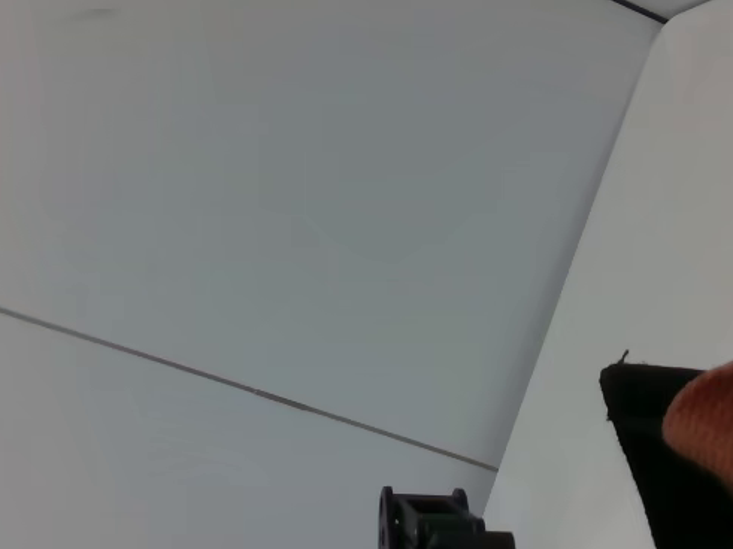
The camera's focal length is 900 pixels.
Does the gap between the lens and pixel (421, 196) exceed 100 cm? no
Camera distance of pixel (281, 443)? ~71.8 cm
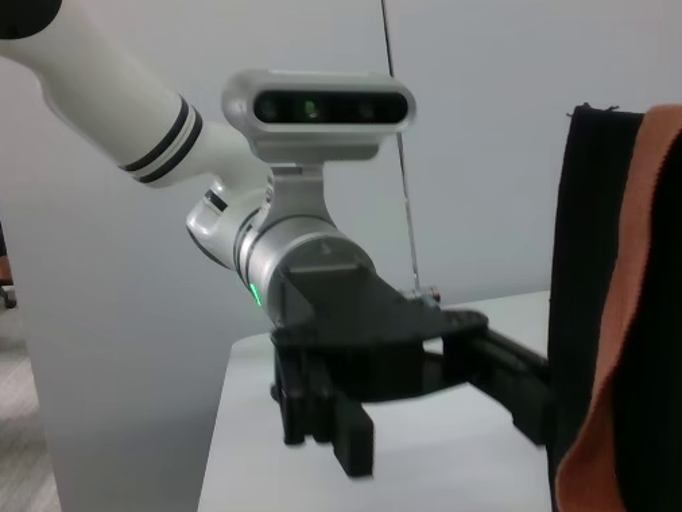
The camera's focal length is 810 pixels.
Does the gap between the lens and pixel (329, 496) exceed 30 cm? yes
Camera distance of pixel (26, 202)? ~80.6 cm
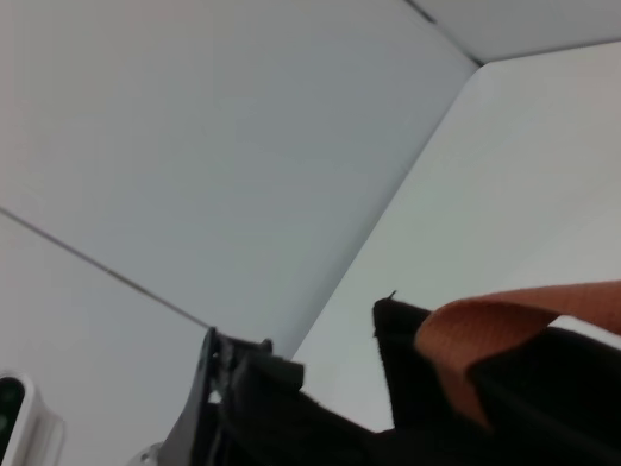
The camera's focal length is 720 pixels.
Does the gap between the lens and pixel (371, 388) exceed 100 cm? no
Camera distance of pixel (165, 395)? ~74.0 cm
